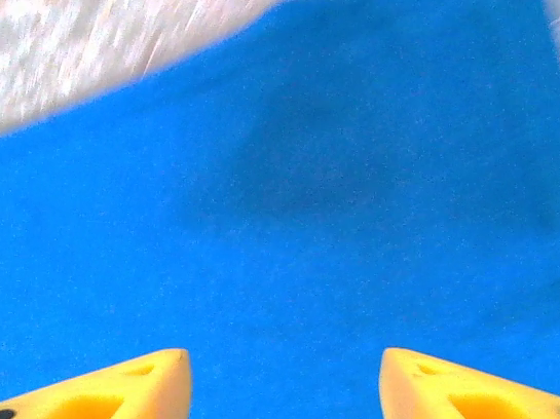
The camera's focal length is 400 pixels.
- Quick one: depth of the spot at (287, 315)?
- 14.2 cm
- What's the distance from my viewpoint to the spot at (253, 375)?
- 14.6 cm
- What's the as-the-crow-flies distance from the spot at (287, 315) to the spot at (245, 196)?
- 4.5 cm
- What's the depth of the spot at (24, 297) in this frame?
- 16.2 cm
